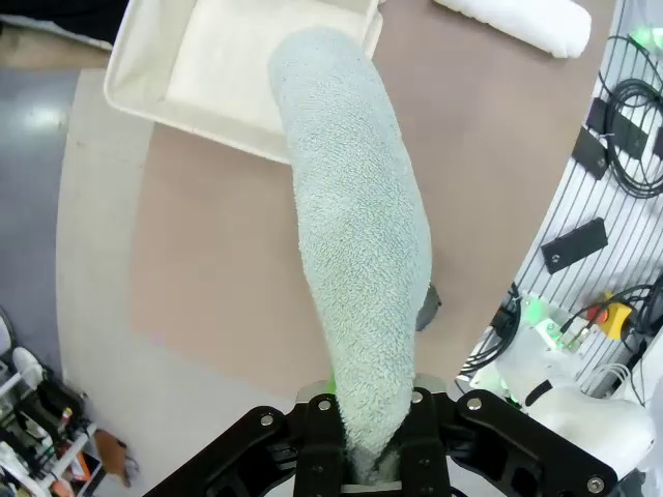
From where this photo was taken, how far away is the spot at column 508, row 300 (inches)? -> 26.5
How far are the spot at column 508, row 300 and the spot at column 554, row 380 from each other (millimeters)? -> 190
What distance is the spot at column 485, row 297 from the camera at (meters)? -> 0.540
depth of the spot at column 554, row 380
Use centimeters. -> 53.1
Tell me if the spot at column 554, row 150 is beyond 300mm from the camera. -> Yes
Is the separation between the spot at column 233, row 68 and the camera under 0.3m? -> No
